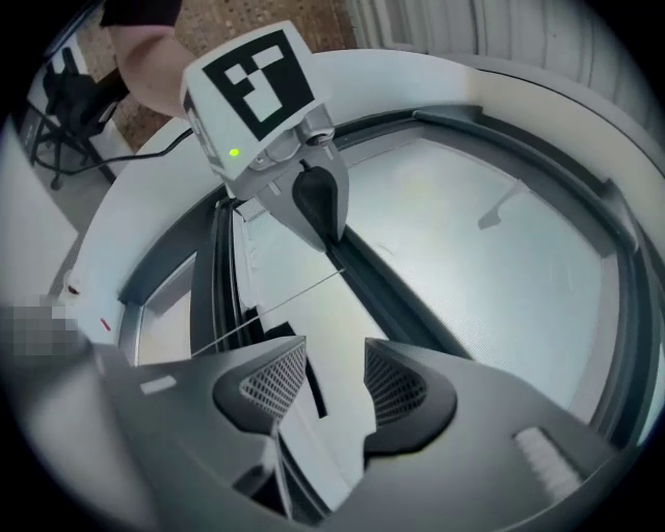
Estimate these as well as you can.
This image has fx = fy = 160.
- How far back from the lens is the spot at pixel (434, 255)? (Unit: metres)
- 0.228 metres
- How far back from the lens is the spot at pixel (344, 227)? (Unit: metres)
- 0.181 metres
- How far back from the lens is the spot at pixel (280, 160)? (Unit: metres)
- 0.104 metres
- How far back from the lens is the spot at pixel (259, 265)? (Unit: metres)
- 0.305 metres
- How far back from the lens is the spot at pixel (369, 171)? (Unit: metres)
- 0.406 metres
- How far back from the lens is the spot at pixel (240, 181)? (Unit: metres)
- 0.103 metres
